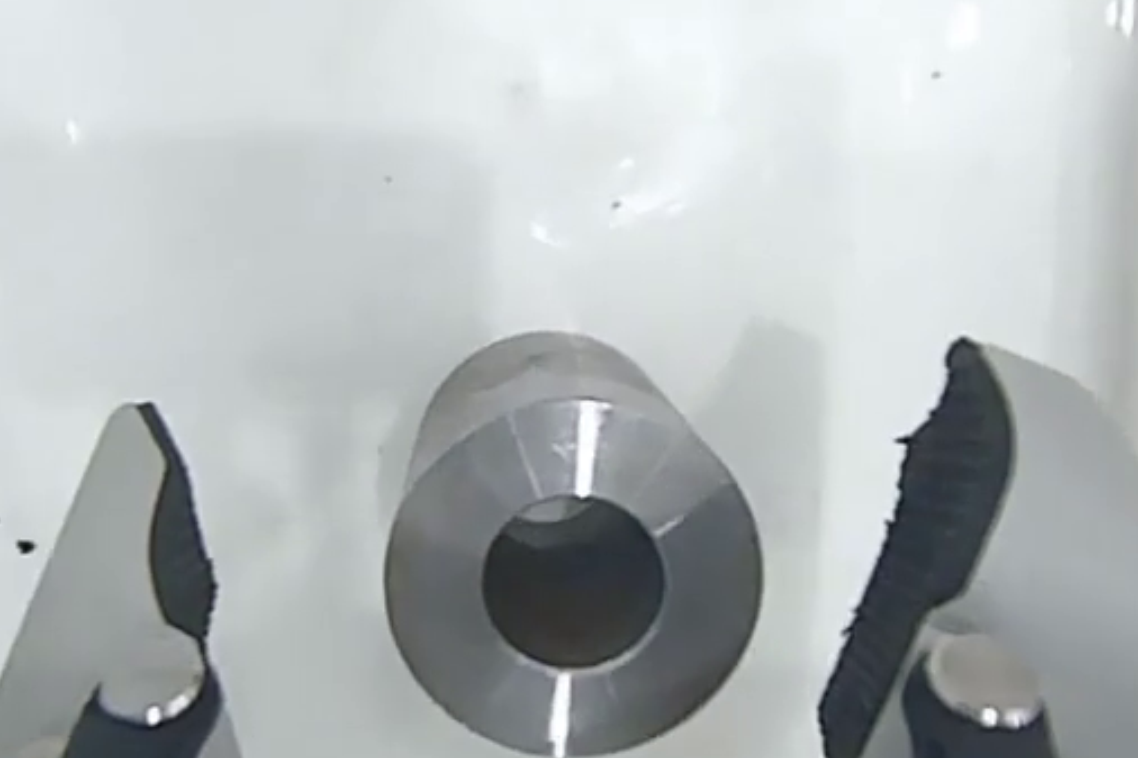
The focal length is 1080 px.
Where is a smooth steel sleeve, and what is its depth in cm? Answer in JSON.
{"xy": [567, 592], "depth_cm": 10.8}
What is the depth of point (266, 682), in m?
0.162
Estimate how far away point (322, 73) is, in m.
0.143
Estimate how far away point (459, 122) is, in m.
0.145
